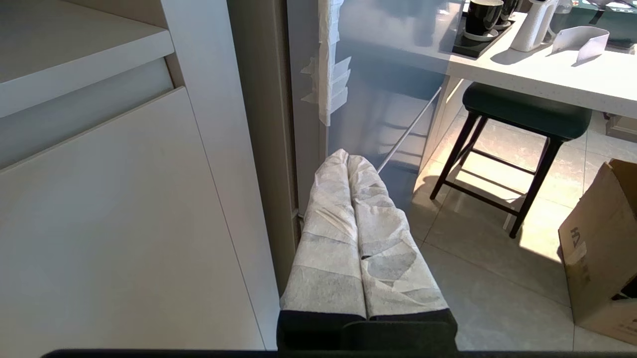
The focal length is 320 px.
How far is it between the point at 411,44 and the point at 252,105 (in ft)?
0.905

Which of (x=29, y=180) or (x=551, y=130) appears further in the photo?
(x=551, y=130)

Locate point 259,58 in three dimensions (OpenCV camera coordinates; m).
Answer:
(-0.060, -0.134, 0.352)

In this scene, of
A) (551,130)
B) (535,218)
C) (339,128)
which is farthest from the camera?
(535,218)

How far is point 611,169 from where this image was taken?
1.175 meters

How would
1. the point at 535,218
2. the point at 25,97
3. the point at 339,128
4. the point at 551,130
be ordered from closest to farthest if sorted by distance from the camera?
the point at 25,97
the point at 339,128
the point at 551,130
the point at 535,218

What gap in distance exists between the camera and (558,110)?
1.064 m

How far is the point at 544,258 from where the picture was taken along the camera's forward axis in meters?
1.360

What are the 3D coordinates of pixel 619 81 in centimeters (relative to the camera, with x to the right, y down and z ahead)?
(72.5, -24.3, 77.0)

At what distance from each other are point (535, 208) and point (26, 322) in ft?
5.988

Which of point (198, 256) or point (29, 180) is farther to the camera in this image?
point (198, 256)

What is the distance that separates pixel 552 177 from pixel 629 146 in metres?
0.645

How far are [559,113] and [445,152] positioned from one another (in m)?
0.790

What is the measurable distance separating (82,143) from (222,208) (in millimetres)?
180

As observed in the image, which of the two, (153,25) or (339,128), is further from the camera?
(339,128)

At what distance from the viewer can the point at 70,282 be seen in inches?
10.51

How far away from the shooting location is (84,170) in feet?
0.799

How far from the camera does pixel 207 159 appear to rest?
0.342 metres

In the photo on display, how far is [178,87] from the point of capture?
0.929ft

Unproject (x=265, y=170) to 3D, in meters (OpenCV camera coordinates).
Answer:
(-0.072, -0.018, 0.471)

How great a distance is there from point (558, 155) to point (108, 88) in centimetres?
220.7

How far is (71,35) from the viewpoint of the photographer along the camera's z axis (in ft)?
0.774

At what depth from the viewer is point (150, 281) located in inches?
13.36
